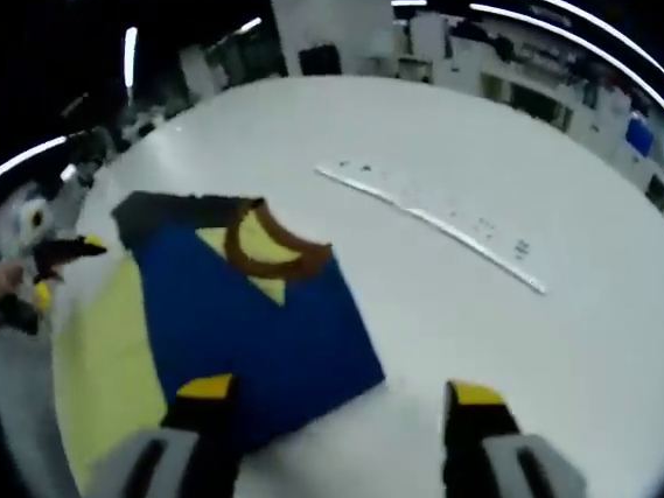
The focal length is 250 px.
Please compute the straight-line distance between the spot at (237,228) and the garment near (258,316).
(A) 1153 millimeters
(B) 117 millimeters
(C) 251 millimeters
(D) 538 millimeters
(B) 117 millimeters

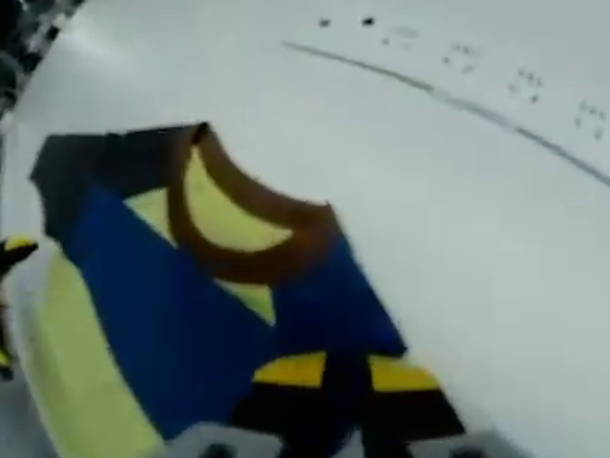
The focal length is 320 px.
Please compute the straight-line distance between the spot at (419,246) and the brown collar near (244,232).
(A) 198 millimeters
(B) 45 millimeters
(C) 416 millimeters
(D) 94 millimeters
(D) 94 millimeters

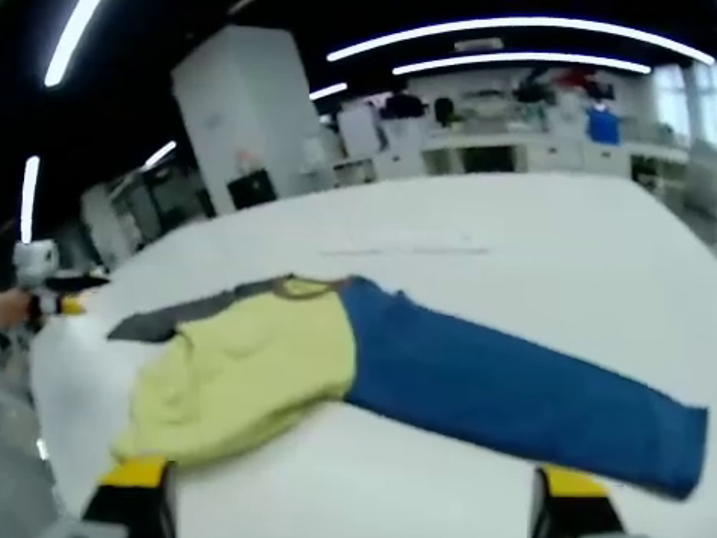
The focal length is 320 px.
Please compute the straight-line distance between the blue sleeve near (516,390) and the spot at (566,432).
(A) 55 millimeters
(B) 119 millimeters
(A) 55 millimeters

